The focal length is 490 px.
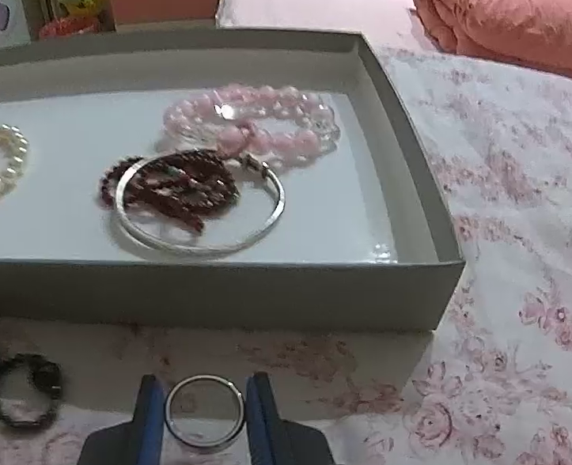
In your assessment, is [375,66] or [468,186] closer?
[468,186]

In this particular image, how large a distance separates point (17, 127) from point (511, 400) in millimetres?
296

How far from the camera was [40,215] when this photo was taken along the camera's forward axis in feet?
0.67

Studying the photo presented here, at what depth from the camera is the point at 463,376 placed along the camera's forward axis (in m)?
0.16

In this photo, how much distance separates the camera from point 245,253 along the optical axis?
19.3cm

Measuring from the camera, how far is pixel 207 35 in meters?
0.30

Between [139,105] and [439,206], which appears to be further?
[139,105]

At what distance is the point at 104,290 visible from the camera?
147 mm

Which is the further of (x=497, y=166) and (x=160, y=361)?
(x=497, y=166)

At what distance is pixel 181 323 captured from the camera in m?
0.16

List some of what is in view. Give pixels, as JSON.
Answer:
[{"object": "silver ring", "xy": [204, 413]}]

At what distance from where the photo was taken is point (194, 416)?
0.437 feet

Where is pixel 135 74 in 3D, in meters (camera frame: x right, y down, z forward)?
(-0.095, -0.106, 0.298)

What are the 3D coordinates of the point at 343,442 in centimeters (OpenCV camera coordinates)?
(1.9, 6.3, 13.7)

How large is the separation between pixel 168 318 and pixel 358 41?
0.739 feet

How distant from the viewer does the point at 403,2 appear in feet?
4.79

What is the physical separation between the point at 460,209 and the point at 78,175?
0.615ft

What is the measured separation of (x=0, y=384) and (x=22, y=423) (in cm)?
2.1
